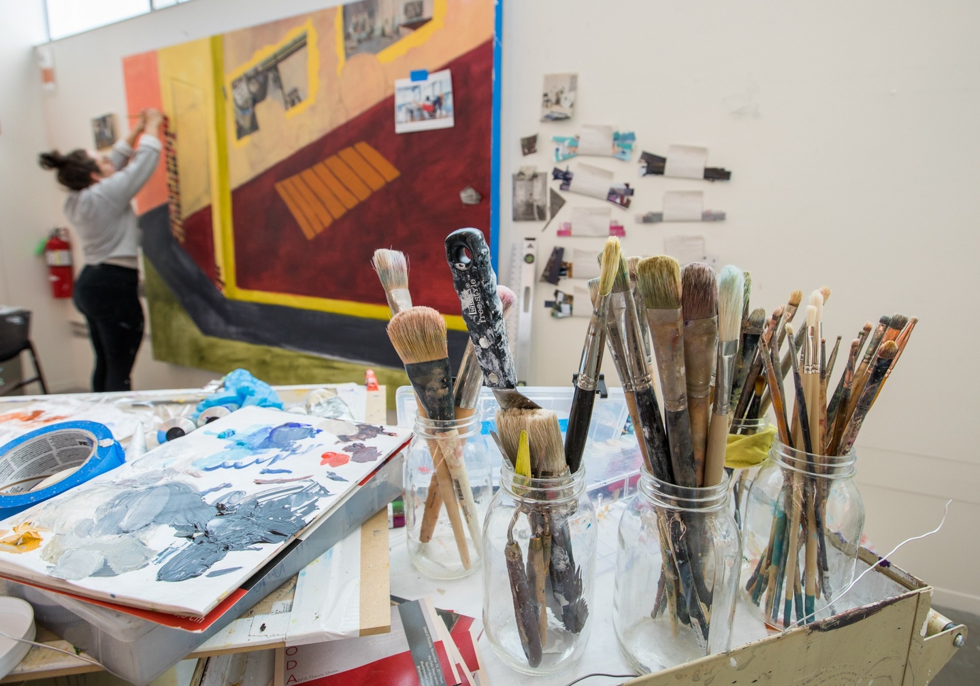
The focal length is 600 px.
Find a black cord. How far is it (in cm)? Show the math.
Location: (601, 674)
Endpoints: (565, 685), (638, 674)
Size in pixels = sqrt((638 - 565)^2 + (685 - 674)^2) = 74 px
Actual size ≈ 6.4 cm
Distance from the camera = focal length * actual size / size in pixels = 600 * 6.4 / 74 = 51.9 cm
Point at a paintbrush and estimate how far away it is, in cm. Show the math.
Location: (437, 405)
Endpoints: (412, 307), (469, 568)
Size in pixels = sqrt((469 - 412)^2 + (568 - 307)^2) = 267 px
Actual size ≈ 25.6 cm
Distance from the camera = focal length * actual size / size in pixels = 600 * 25.6 / 267 = 57.5 cm
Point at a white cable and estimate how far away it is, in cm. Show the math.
Location: (874, 565)
Endpoints: (782, 631), (951, 502)
Size in pixels = sqrt((951 - 782)^2 + (631 - 502)^2) = 213 px
Actual size ≈ 19.7 cm
Distance from the camera = focal length * actual size / size in pixels = 600 * 19.7 / 213 = 55.5 cm
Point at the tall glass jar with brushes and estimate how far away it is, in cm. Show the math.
Location: (538, 570)
Endpoints: (538, 672), (540, 478)
Size in pixels = sqrt((540 - 538)^2 + (672 - 478)^2) = 194 px
Actual size ≈ 16.5 cm
Distance from the camera = focal length * actual size / size in pixels = 600 * 16.5 / 194 = 51.0 cm
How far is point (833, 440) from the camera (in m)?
0.55
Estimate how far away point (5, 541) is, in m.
0.49
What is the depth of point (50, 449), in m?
0.70
